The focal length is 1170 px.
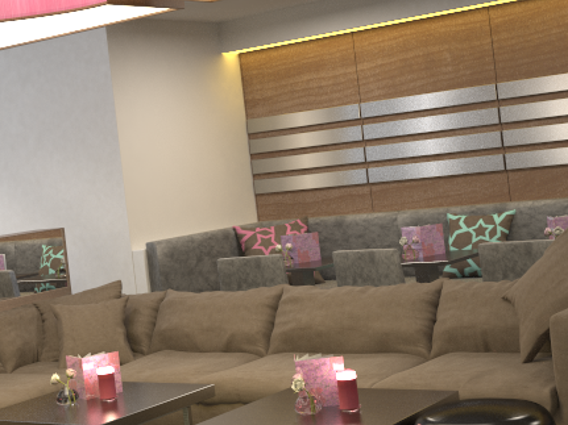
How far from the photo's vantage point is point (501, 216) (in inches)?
260

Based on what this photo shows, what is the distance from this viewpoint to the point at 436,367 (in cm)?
437

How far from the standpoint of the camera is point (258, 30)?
292 inches

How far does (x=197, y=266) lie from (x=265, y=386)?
2424 millimetres

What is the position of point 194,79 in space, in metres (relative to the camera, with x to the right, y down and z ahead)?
(-0.57, -0.84, 7.33)

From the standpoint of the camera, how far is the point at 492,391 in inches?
160

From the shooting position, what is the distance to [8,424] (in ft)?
13.7

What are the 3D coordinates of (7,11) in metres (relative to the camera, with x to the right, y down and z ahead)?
(-1.08, -0.78, 4.45)

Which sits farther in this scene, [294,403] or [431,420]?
[294,403]

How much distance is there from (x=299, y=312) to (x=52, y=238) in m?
1.77

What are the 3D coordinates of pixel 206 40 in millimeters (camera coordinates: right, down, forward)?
(-502, -1114, 7460)

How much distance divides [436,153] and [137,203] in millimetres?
1800

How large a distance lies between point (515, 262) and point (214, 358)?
1396 mm

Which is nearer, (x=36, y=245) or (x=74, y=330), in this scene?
(x=74, y=330)

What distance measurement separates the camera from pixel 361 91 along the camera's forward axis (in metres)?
7.25

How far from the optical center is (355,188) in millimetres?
7352

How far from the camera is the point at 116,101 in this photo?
6.71 meters

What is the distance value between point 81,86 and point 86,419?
125 inches

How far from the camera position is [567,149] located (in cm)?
656

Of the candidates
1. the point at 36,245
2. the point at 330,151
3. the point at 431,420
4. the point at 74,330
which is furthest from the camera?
the point at 330,151

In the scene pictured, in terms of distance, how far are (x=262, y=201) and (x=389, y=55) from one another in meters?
1.34

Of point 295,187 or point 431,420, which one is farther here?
point 295,187

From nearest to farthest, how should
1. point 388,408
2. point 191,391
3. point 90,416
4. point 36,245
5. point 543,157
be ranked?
point 388,408, point 90,416, point 191,391, point 36,245, point 543,157
